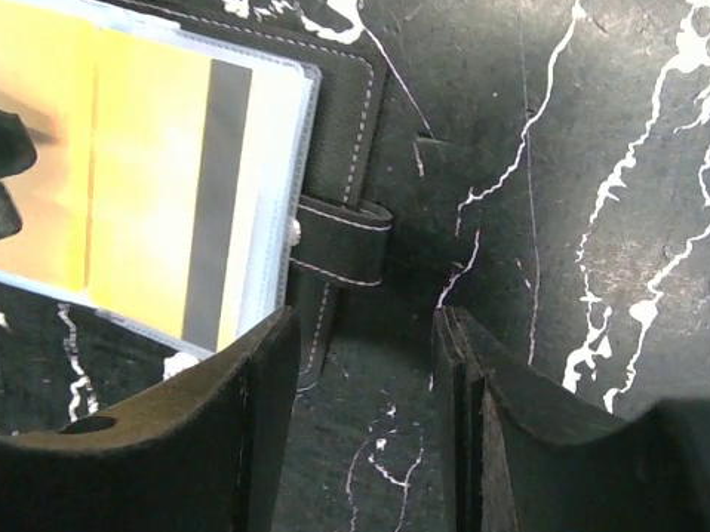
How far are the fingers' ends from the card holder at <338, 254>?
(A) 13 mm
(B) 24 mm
(B)
